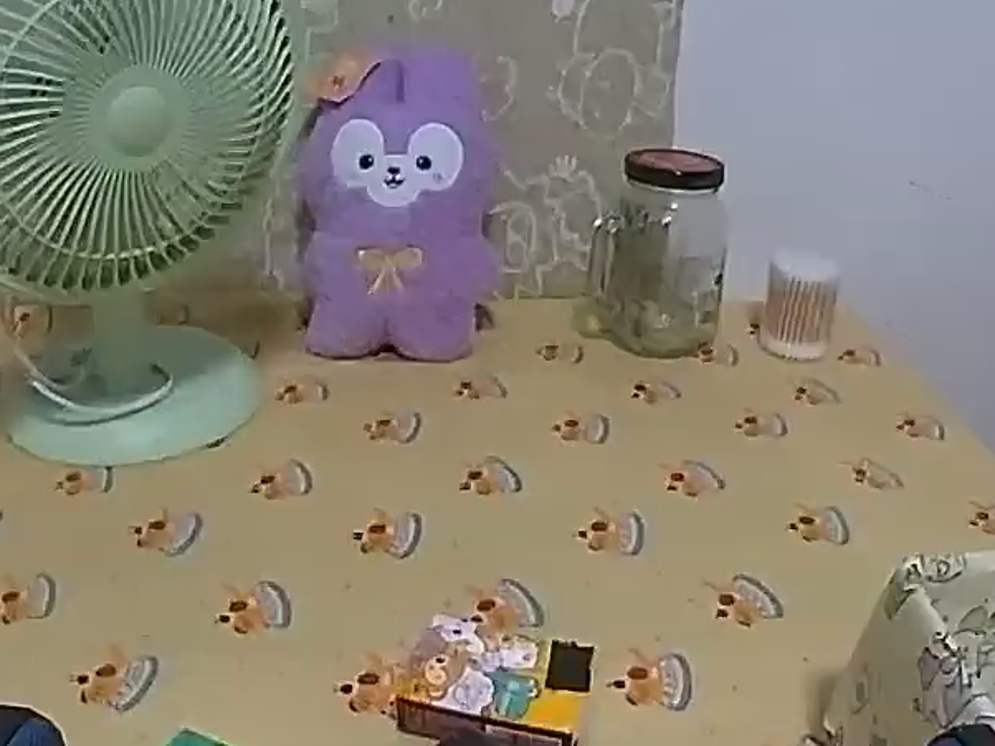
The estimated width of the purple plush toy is 129 millimetres.
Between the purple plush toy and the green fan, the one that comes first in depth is the green fan.
